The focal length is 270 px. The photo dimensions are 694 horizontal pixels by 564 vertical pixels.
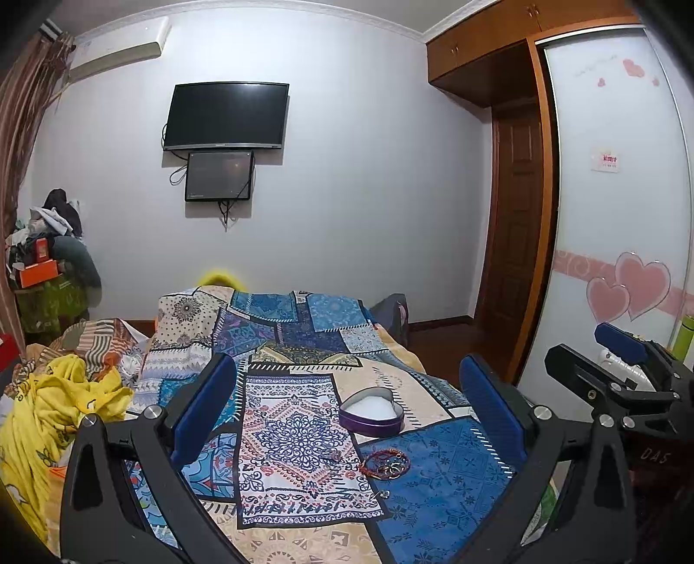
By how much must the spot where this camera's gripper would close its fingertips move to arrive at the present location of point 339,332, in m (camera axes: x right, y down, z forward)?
(-0.027, 0.146, 0.769)

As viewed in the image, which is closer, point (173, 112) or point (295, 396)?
point (295, 396)

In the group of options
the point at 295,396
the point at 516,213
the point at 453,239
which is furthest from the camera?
the point at 453,239

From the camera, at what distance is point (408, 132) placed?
168.5 cm

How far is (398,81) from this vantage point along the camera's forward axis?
5.102ft

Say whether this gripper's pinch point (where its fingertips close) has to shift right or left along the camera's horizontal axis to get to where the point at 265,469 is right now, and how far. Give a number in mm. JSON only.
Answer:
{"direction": "left", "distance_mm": 99}

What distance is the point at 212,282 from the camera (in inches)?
59.26

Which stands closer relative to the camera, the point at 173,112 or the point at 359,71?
the point at 173,112

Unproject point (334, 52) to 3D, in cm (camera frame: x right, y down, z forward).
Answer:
(-9.2, -157.3, 135.3)

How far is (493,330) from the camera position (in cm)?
200.2

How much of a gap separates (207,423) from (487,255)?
2378 millimetres

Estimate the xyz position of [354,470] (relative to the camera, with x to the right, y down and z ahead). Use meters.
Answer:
(0.009, 0.254, 0.291)

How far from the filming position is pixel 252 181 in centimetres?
143.3

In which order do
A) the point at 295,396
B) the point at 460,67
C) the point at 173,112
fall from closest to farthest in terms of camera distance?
the point at 295,396 → the point at 173,112 → the point at 460,67

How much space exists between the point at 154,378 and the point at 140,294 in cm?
119.2

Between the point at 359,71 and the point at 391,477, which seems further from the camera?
the point at 359,71

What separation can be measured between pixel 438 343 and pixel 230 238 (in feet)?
5.532

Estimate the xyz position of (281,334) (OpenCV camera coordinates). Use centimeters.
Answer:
(-21.9, 18.2, 85.6)

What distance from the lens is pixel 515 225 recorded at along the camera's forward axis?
1764mm

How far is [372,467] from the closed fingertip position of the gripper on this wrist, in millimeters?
278

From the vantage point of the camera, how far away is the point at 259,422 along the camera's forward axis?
356mm

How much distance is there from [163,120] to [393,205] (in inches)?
65.35

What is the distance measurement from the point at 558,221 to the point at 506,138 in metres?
1.258

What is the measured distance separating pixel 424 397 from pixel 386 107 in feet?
6.006

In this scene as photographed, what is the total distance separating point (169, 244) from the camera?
135.0 cm

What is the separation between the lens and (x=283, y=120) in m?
1.340

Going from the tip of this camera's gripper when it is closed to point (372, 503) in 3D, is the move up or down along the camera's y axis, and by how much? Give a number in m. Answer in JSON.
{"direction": "down", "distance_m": 0.229}
